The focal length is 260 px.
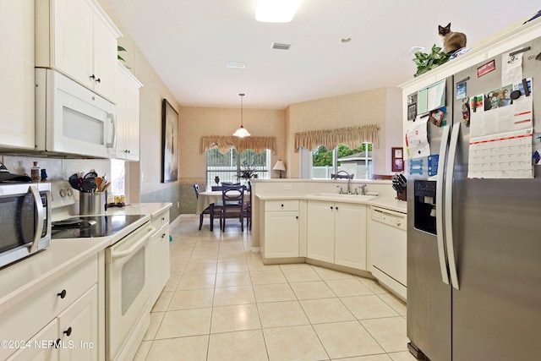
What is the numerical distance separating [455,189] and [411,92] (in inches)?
33.9

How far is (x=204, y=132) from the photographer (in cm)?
685

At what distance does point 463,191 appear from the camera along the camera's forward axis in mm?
1321

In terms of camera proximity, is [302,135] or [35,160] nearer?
[35,160]

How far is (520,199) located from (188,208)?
21.4ft

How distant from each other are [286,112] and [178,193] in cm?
346

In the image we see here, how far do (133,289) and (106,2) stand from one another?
2.73 metres

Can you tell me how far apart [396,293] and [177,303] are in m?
2.07

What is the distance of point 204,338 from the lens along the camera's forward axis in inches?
76.1

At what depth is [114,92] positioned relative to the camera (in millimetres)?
2084

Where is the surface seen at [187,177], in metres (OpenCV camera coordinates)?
(-2.17, -0.09, 6.82)

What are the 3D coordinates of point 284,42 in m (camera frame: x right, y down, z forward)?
(0.18, -1.79, 3.40)

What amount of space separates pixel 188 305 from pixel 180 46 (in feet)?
10.4

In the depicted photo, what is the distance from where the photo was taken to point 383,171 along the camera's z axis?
536 cm

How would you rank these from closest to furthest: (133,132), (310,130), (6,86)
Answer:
(6,86) → (133,132) → (310,130)

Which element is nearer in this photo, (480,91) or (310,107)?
(480,91)

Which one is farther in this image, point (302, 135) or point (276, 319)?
point (302, 135)

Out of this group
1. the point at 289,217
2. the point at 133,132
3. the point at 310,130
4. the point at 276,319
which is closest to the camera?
the point at 276,319

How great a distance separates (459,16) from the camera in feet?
9.26

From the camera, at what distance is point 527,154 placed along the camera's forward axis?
1.04 m

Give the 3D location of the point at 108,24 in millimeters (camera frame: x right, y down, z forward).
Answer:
(-1188, -1148, 1924)

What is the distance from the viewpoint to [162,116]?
489cm

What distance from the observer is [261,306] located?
239 centimetres
